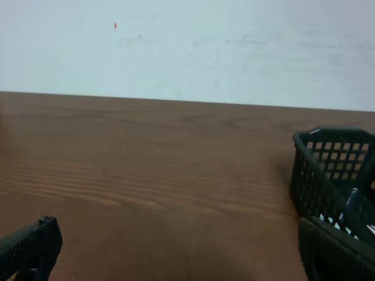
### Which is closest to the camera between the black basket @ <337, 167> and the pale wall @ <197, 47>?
Comparing how far the black basket @ <337, 167> and the pale wall @ <197, 47> are from the camera, the nearer is the black basket.

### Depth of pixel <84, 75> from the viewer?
Looking through the camera, pixel <84, 75> is about 0.596m away.

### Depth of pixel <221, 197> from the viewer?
The distance between the lens and pixel <221, 197> is 0.344m.

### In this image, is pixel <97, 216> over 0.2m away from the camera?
yes

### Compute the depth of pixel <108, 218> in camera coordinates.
Pixel <108, 218> lies at roughly 0.304m from the camera.

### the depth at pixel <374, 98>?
The camera sees pixel <374, 98> at a depth of 0.598m.

